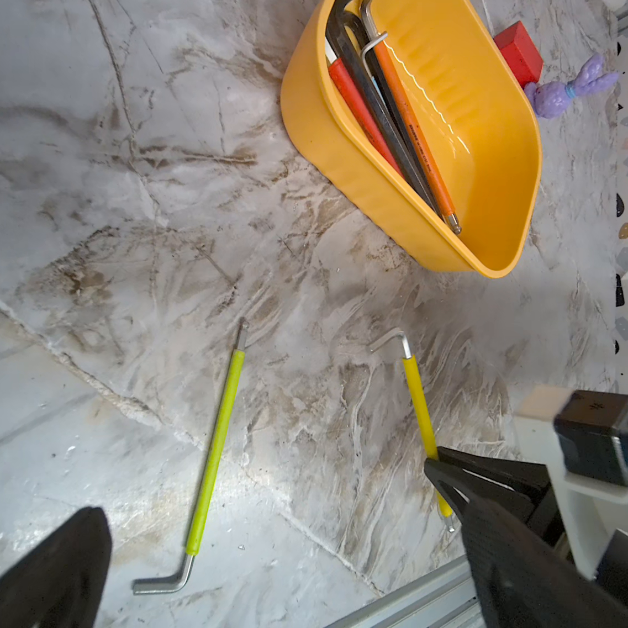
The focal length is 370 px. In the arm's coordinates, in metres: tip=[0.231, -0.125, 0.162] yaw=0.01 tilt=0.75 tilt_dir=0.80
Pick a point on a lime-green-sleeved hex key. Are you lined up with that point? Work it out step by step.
Lime-green-sleeved hex key: at (155, 585)
Spot straight below the gripper: (148, 412)
Gap right in the image ≈ 0.005 m
Gap up in the image ≈ -0.097 m
Image right, in the arm's axes = (cos(yaw), sin(yaw)) = (cos(0.01), sin(0.01)) = (1.000, 0.010)
Image up, in the arm's axes = (-sin(yaw), cos(yaw)) = (-0.010, 1.000)
Move = gap right · image right + gap up · image up = 0.005 · (1.000, 0.010) + (-0.097) · (-0.010, 1.000) = (0.006, -0.097) m
Target = tip + move = (0.231, -0.125) + (0.006, -0.097) = (0.237, -0.222) m
Length of the move = √(0.006² + (-0.097)²) = 0.097 m
Lined up (within 0.02 m)? 0.097 ≥ 0.02, so no
